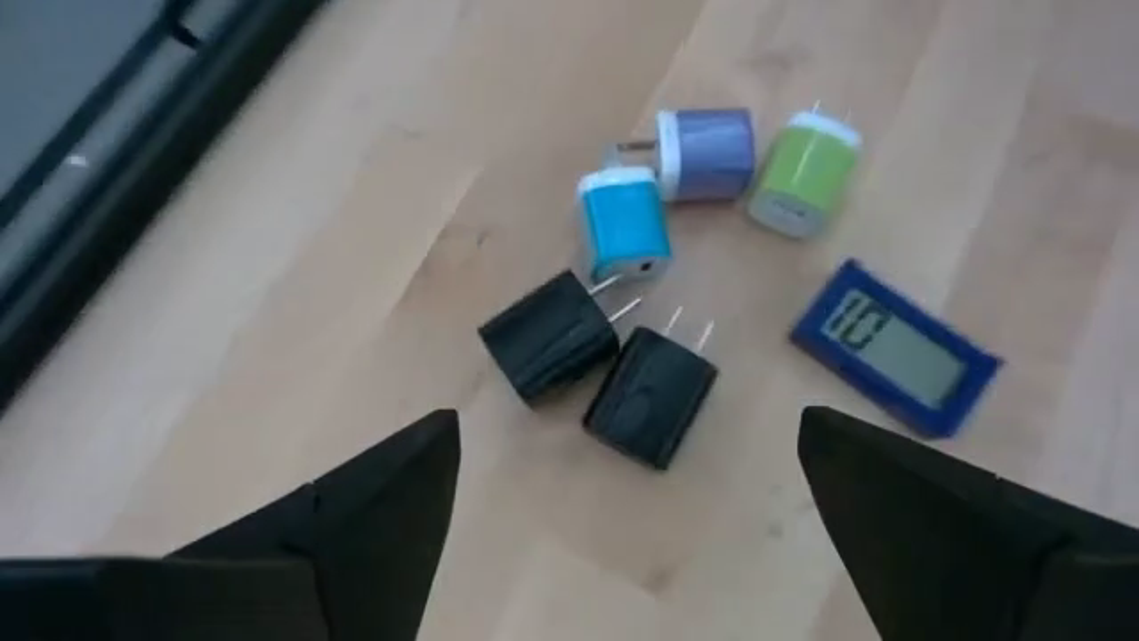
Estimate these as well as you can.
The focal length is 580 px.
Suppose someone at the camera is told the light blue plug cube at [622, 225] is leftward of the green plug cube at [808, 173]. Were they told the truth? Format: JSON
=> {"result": "yes"}
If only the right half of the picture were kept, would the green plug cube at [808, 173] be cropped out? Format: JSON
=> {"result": "no"}
